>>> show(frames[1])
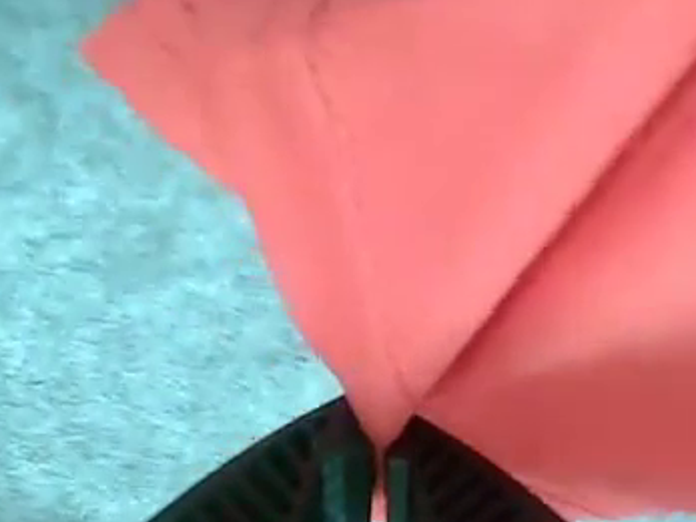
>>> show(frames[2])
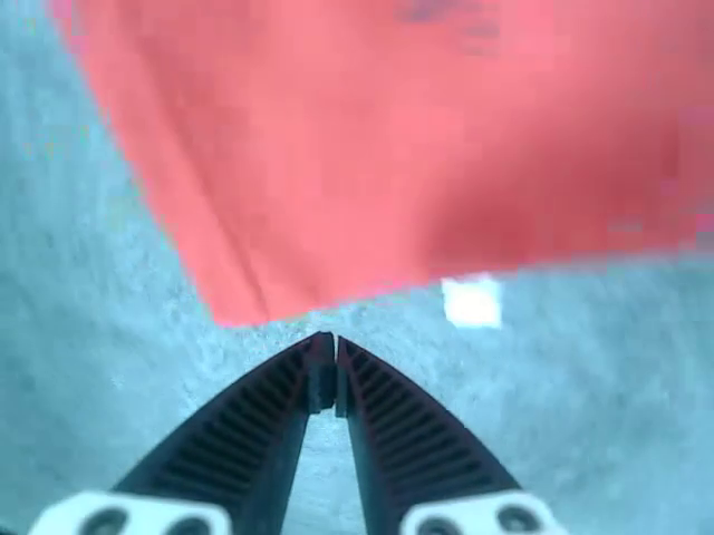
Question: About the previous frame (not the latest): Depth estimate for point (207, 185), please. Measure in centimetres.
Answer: 13.9

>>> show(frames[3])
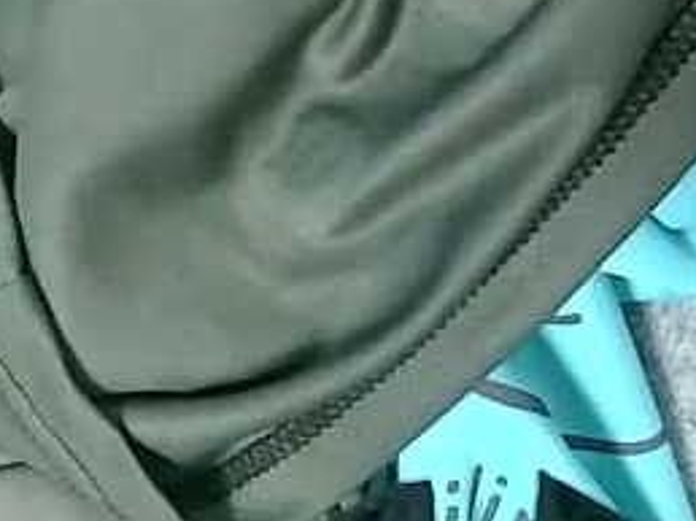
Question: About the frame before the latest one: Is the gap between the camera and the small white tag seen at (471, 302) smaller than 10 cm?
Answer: No

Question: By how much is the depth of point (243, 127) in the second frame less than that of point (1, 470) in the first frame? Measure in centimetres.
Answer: 4.3

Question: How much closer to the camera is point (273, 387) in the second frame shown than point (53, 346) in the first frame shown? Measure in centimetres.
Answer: 6.0

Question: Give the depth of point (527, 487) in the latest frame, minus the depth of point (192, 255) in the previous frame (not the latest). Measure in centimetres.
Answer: 3.5

